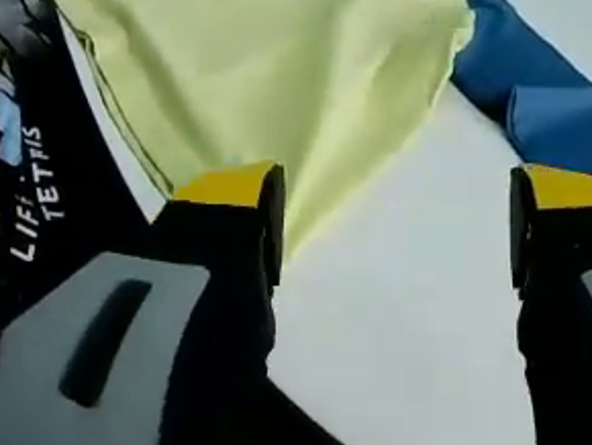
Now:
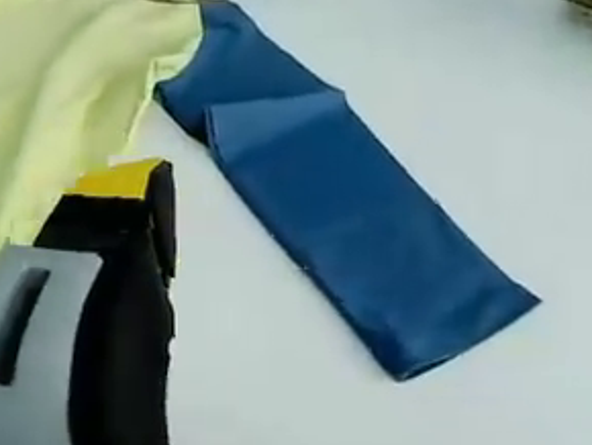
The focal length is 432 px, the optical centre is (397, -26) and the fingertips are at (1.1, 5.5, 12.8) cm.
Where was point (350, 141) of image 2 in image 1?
out of view
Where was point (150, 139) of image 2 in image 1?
[445, 111]
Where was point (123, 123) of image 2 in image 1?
[425, 92]
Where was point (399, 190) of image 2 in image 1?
out of view
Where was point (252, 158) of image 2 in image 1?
[540, 140]
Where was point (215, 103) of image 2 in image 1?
[515, 84]
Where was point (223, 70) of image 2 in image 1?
[498, 50]
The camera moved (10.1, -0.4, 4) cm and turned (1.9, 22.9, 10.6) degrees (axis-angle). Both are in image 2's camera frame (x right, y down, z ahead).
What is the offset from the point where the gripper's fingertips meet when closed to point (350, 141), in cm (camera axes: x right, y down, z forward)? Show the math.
In image 1: out of view, so can't triangulate
Depth ≈ 29.2 cm
Right of the camera ≈ -3.4 cm
Down from the camera ≈ 12.0 cm
From the fingertips = (right, down, depth) - fingertips = (-3.4, 12.0, 29.2) - (1.1, 5.5, 12.8) = (-4.5, 6.5, 16.4) cm
Would closing now pinch that exact spot? no
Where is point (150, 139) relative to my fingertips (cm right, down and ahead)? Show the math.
In image 1: (445, 111)
Lens distortion: too large to triangulate
Depth ≈ 24.0 cm
Right of the camera ≈ -16.6 cm
Down from the camera ≈ 11.1 cm
From the fingertips = (right, down, depth) - fingertips = (-16.6, 11.1, 24.0) - (1.1, 5.5, 12.8) = (-17.7, 5.6, 11.2) cm
Would closing now pinch that exact spot? no
